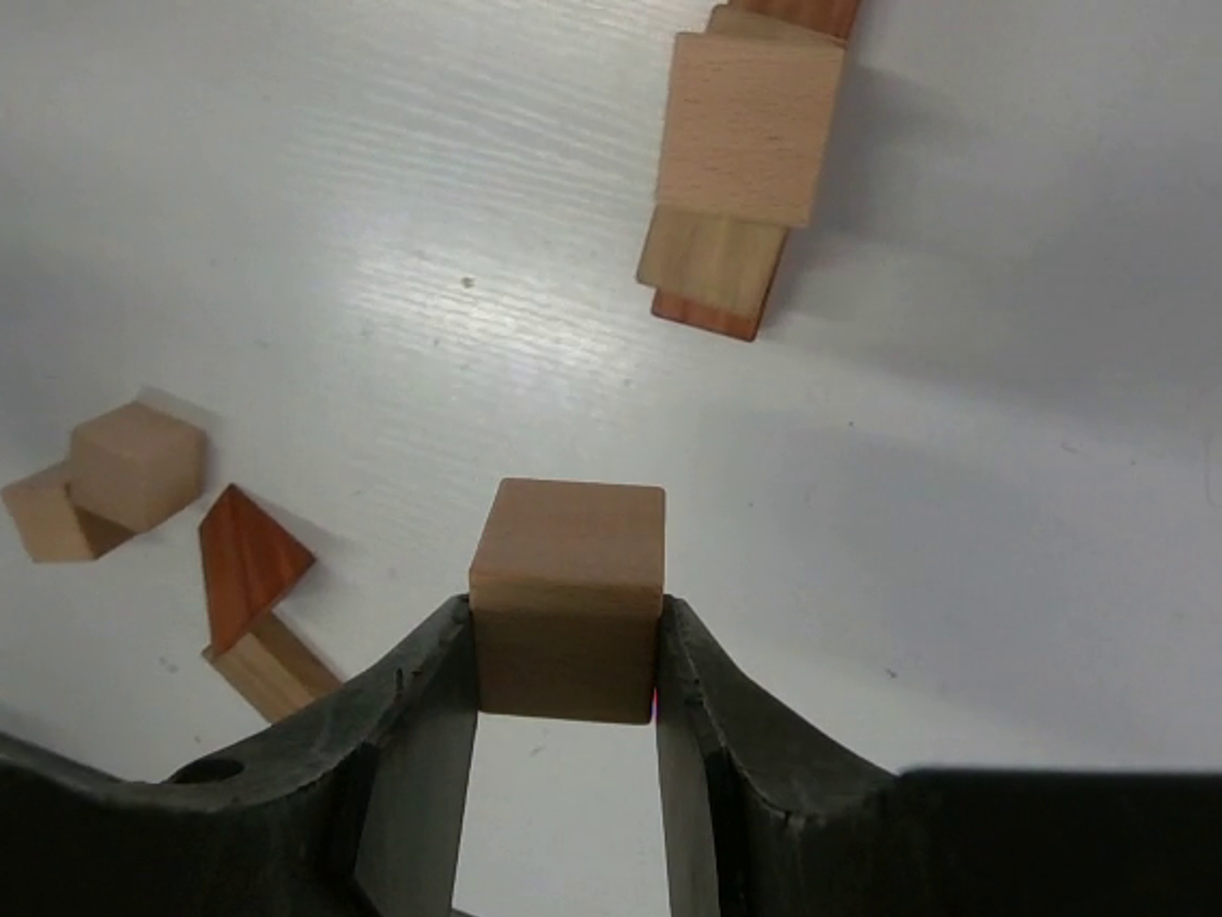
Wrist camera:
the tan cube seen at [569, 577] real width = 0.029 m.
